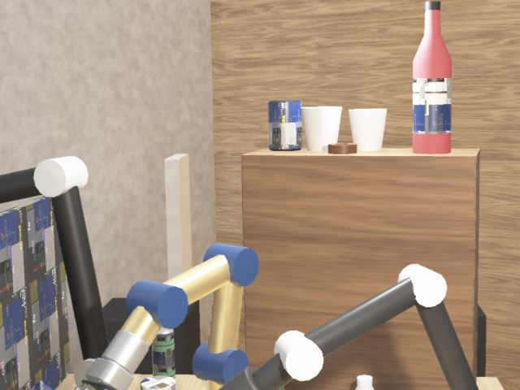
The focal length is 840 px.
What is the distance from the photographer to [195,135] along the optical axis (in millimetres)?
4996

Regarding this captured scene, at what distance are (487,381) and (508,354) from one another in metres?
2.410

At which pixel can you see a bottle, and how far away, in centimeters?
(432, 88), 166.0 centimeters

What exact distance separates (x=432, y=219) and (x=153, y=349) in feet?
2.478

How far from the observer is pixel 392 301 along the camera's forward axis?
4.156 feet

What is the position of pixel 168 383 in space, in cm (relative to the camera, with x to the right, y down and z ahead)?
(-17.5, 36.2, 161.1)

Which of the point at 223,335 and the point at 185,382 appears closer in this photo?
the point at 223,335

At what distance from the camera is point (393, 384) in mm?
1709

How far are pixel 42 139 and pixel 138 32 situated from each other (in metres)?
0.885

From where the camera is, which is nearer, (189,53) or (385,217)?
(385,217)

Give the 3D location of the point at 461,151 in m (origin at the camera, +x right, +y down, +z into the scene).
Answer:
(0.414, -0.089, 1.730)

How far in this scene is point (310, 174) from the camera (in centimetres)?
170.3

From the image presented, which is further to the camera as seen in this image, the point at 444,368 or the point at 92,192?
the point at 92,192

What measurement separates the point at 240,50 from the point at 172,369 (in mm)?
3222

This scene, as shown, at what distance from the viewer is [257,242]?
1.754m

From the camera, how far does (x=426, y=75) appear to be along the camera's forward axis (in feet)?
5.450

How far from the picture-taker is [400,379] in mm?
1704

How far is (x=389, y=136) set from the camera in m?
4.491
